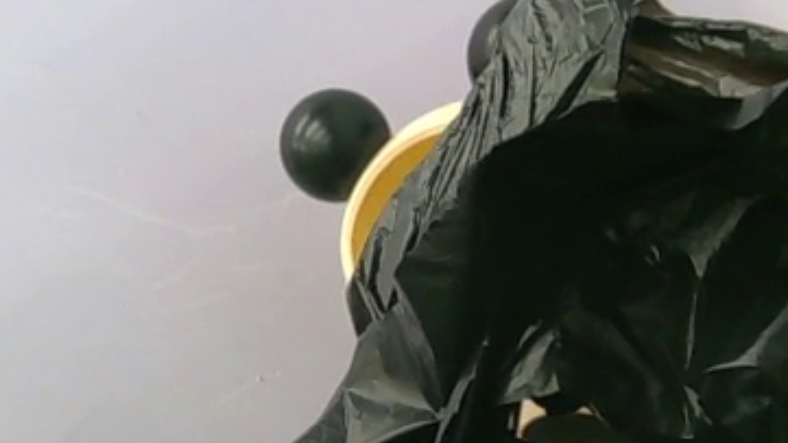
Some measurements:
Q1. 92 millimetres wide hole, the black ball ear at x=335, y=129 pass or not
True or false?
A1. True.

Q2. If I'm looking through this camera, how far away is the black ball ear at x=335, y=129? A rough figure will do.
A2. Approximately 54 centimetres.

